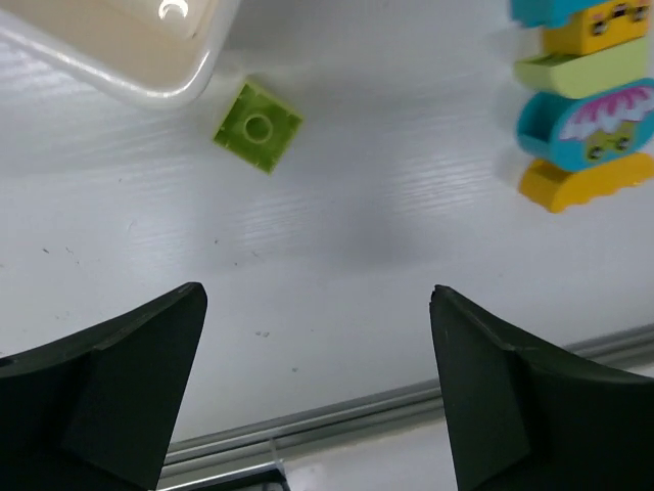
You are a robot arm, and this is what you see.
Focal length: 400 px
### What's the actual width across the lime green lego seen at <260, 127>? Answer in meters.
0.032 meters

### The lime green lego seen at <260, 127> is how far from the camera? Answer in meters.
0.192 meters

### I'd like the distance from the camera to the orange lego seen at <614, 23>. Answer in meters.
0.177 meters

